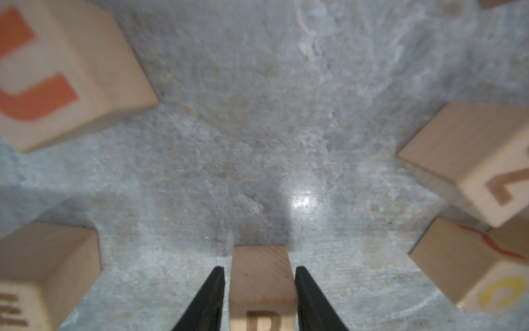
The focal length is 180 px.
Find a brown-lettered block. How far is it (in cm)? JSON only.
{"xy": [263, 294], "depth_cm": 7.8}
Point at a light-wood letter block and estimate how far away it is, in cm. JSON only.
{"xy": [469, 250], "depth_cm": 8.7}
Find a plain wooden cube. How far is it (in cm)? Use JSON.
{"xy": [467, 155], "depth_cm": 6.3}
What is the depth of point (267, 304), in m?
0.076
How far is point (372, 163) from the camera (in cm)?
9.0
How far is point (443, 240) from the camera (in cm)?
9.7
